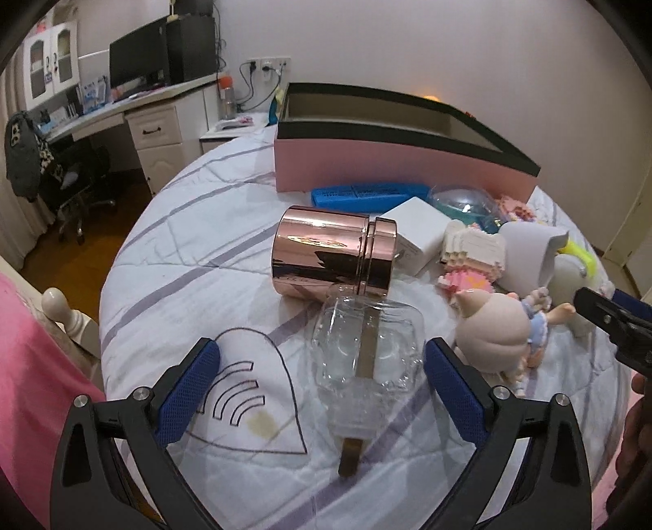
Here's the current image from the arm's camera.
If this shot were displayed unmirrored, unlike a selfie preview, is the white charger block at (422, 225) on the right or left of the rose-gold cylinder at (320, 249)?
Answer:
right
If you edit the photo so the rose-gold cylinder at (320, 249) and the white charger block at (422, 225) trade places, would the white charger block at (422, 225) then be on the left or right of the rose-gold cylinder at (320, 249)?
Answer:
left
